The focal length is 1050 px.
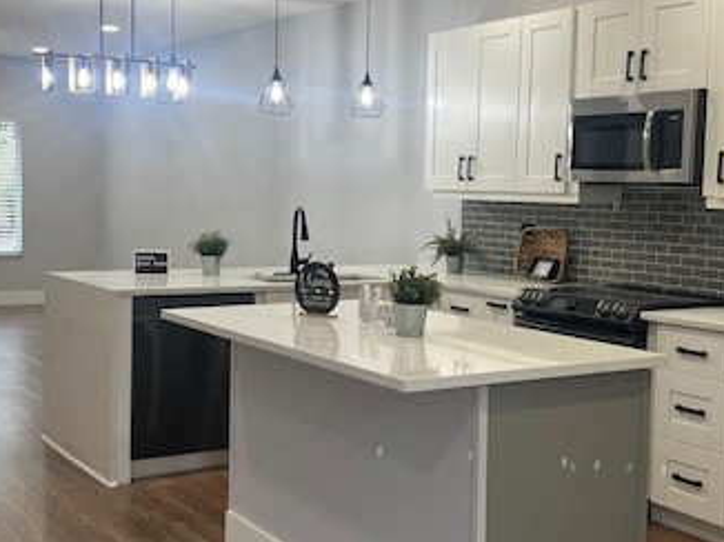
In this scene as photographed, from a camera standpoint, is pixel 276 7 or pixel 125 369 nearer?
pixel 125 369

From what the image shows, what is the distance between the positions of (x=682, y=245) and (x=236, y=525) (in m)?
2.40

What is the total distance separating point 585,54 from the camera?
191 inches

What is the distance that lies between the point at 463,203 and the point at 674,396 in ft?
7.74

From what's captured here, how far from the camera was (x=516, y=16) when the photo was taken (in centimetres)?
567

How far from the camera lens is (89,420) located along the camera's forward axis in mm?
4996

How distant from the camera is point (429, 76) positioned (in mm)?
5773

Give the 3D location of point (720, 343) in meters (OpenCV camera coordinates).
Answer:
(1.35, 0.27, 3.92)

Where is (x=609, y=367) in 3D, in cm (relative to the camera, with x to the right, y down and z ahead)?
(66, 26, 279)

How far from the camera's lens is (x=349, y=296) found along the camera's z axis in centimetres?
532

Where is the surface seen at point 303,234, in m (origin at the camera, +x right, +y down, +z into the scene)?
(-0.27, -0.17, 4.91)

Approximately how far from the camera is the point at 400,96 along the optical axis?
672 cm

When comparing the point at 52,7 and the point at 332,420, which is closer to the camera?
the point at 332,420

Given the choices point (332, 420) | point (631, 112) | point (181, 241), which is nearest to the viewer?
point (332, 420)

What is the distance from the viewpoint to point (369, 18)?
6.98m

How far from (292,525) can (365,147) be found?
12.9 feet

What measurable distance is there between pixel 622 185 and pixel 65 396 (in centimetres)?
289

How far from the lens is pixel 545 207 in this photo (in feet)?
18.5

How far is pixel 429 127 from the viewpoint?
580cm

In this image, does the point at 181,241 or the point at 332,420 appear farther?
the point at 181,241

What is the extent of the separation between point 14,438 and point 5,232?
604cm

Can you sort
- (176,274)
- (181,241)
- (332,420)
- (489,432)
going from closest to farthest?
(489,432)
(332,420)
(176,274)
(181,241)

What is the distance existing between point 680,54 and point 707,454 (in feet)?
5.45
